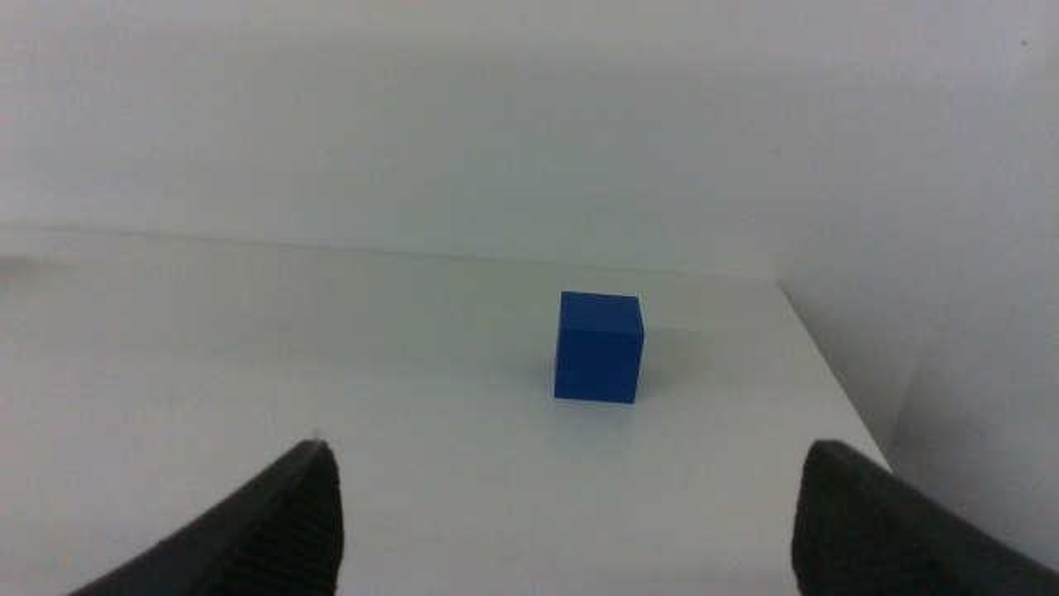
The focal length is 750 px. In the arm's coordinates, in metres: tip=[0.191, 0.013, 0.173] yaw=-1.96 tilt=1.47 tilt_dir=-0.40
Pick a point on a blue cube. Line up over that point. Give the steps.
Blue cube: pixel (601, 323)
Going straight down, the gripper lands: below the image
Gap right in the image ≈ 0.046 m
Gap up in the image ≈ 0.298 m
Image right, in the arm's axes = (cos(yaw), sin(yaw)) = (cos(-1.96), sin(-1.96)) = (-0.379, -0.925)
Image up, in the arm's axes = (-sin(yaw), cos(yaw)) = (0.925, -0.379)
Move = gap right × image right + gap up × image up = 0.046 × (-0.379, -0.925) + 0.298 × (0.925, -0.379) = (0.258, -0.155) m
New position = tip + move = (0.191, 0.013) + (0.258, -0.155) = (0.449, -0.142) m
Length of the move = √(0.258² + (-0.155)²) = 0.301 m
Lined up to begin with (within 0.02 m)? 0.301 ≥ 0.02, so no
